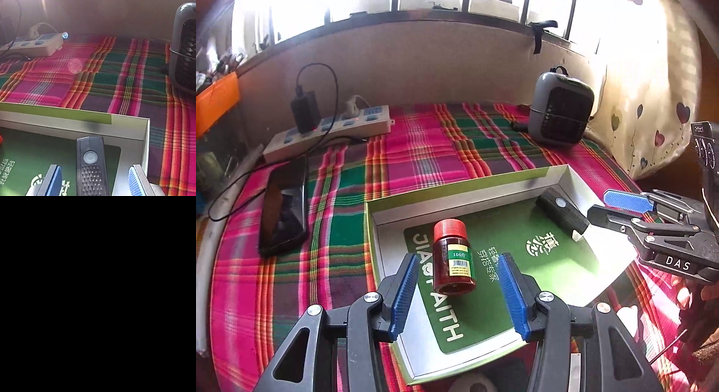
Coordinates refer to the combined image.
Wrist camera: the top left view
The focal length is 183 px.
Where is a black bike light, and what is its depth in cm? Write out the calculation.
Location: (91, 172)
Endpoints: (76, 172), (106, 172)
Apparent size = 106 - 76 = 30 px
True size: about 2.6 cm
Distance = focal length * true size / apparent size = 183 * 2.6 / 30 = 15.9 cm
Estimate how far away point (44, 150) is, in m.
0.193
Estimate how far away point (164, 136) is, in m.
0.195
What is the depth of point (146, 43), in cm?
36.1
